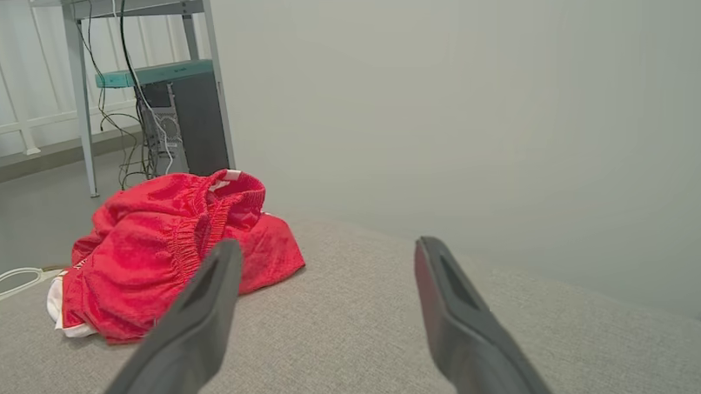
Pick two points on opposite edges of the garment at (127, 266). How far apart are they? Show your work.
Real size ~ 22.2 cm
Edges: (46, 300), (263, 210)
Apparent size = sqrt((263 - 46)**2 + (300 - 210)**2) = 235 px
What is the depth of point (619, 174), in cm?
54.9
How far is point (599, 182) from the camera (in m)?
0.568
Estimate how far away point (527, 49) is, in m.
0.568
